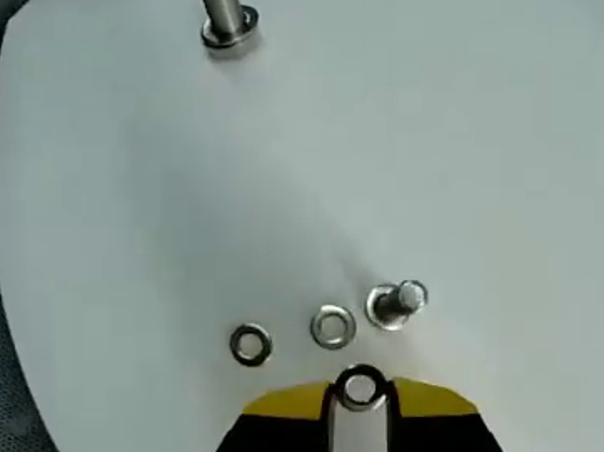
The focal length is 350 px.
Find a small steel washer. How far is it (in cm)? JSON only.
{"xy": [242, 331], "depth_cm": 14.9}
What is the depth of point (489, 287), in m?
0.154
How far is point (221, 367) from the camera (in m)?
0.144
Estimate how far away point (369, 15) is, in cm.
20.1
